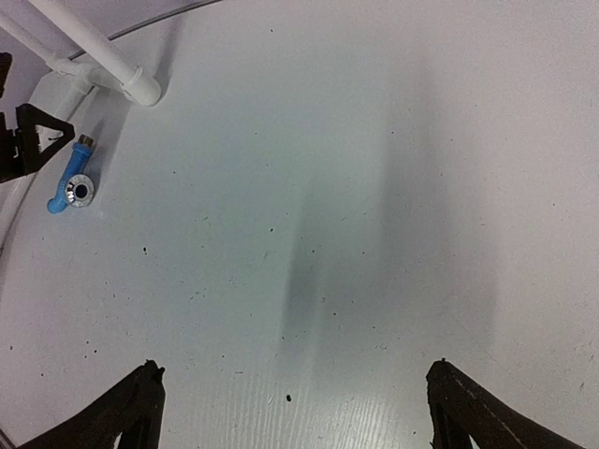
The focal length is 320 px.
Left or right: where is the pipe at x=140, y=86 relative to the jaws? Left
how far away is the pipe at x=140, y=86 from the camera in this shot 0.31 m
Does the robot need to move its hand up or down, as its camera sees things, to point at the pipe at x=140, y=86? Up
